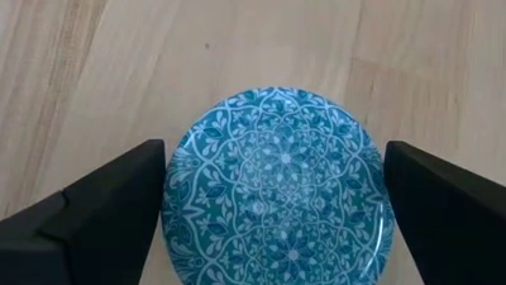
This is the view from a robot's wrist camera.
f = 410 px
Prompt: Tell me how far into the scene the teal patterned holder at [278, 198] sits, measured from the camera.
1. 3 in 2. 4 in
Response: 2

